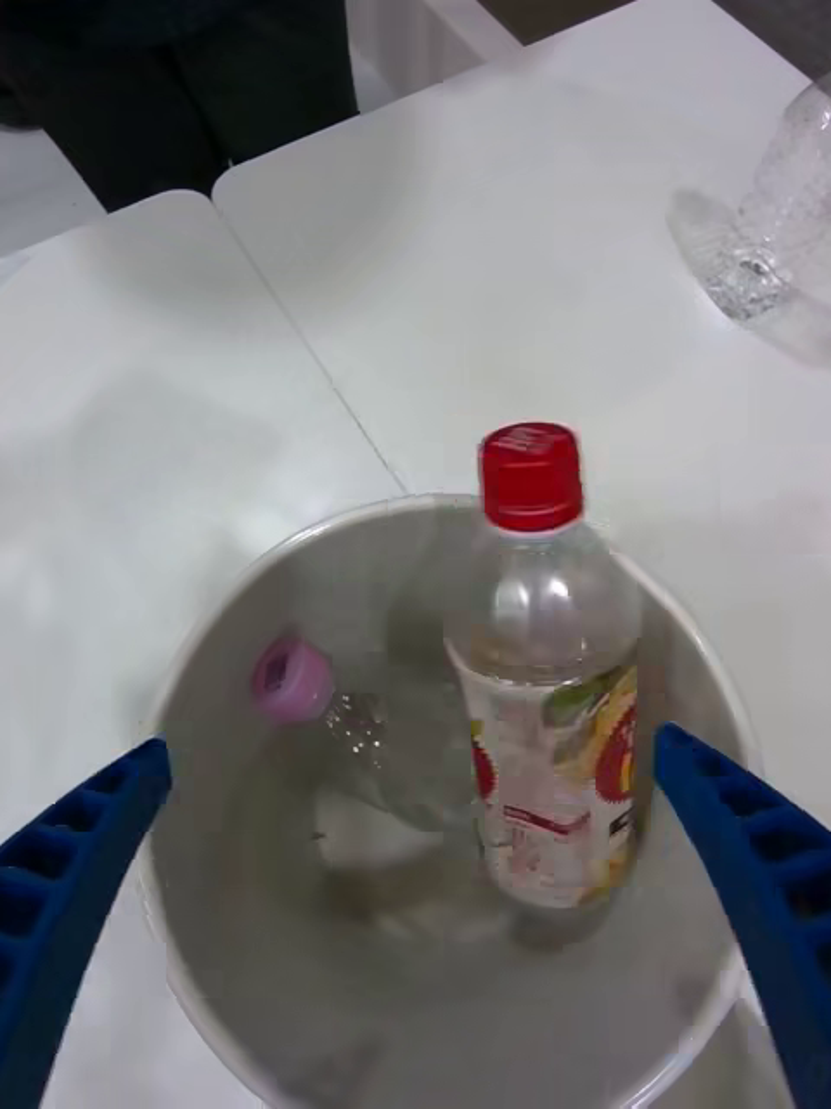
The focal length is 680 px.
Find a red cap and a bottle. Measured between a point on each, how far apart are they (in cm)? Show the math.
Red cap: pixel (537, 487), depth: about 20.6 cm
Bottle: pixel (541, 633), depth: about 22.3 cm
Gap across the image: about 4.6 cm
Depth gap = 22.3 - 20.6 = 1.7 cm
Total distance = sqrt(gap across the image^2 + depth gap^2) = sqrt(4.6^2 + 1.7^2) = 4.9 cm
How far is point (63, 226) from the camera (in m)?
1.642
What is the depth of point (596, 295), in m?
0.594
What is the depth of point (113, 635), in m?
0.477
